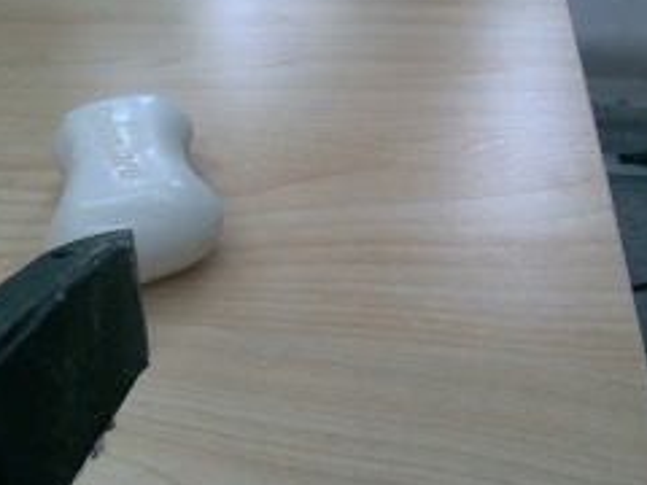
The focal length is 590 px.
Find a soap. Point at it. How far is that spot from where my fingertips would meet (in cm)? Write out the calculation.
Where the fingertips would meet: at (430, 252), depth ≈ 11.2 cm
Soap: at (136, 181), depth ≈ 17.6 cm
Ahead = object depth - fingertip depth = 17.6 - 11.2 = 6.4 cm
Right of the fingertips ≈ -8.4 cm
Down from the fingertips ≈ -1.7 cm
Straight-line distance = √(ahead² + right² + down²) = √(6.4² + (-8.4)² + (-1.7)²) = 10.7 cm
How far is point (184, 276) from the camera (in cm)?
18.5
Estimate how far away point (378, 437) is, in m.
0.14
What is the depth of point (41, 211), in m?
0.22
